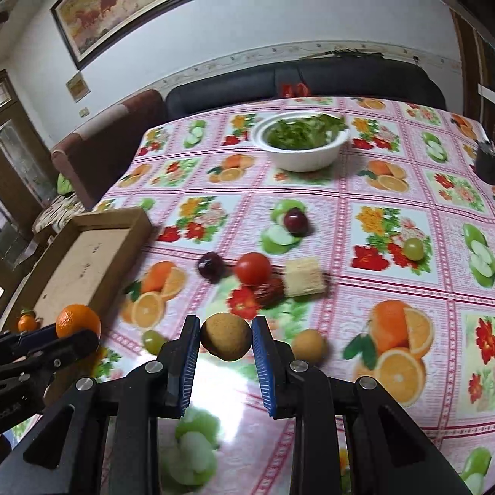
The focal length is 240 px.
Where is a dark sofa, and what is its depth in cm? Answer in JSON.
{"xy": [259, 82], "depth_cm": 107.1}
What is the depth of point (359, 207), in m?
0.23
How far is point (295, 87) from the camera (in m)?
0.94
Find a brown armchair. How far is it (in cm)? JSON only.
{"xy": [111, 126], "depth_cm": 119.2}
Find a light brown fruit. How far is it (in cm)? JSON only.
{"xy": [225, 341], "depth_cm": 10.9}
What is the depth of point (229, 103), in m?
1.23
